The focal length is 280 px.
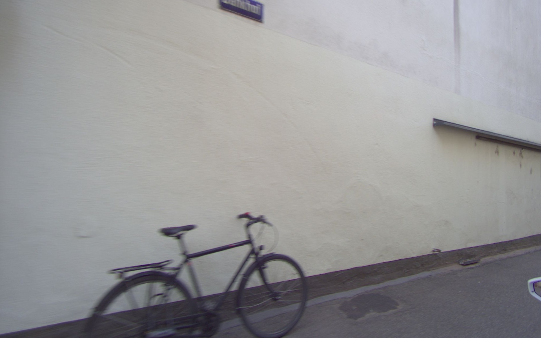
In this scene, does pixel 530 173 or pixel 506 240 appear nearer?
pixel 506 240

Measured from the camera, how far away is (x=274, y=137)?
300 centimetres

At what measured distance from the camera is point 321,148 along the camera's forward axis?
3.29m

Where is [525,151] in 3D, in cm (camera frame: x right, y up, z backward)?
(584, 43, -640)

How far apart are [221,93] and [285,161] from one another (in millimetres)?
972

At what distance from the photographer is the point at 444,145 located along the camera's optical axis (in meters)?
4.67

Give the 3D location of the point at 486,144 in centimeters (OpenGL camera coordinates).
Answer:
(417, 51, -541)

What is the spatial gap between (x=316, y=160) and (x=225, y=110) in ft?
4.02

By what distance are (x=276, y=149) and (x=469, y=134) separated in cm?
419

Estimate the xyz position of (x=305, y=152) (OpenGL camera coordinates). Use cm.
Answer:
(37, 21, -319)

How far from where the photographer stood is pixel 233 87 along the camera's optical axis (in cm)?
272

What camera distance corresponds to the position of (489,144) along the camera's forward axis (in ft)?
18.0

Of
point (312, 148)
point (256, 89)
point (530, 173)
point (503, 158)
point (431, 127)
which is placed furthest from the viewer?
point (530, 173)

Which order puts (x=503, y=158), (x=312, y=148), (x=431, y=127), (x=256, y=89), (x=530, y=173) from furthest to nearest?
(x=530, y=173), (x=503, y=158), (x=431, y=127), (x=312, y=148), (x=256, y=89)

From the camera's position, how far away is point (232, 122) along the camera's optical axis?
2.74 m

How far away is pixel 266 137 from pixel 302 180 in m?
0.65

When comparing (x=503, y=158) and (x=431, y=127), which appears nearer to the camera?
(x=431, y=127)

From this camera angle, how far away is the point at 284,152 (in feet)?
10.1

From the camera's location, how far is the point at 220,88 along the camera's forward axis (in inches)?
105

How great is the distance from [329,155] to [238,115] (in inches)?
49.3

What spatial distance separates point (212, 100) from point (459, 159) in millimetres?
4543

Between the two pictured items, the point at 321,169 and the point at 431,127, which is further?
the point at 431,127

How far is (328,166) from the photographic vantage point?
3.38 metres
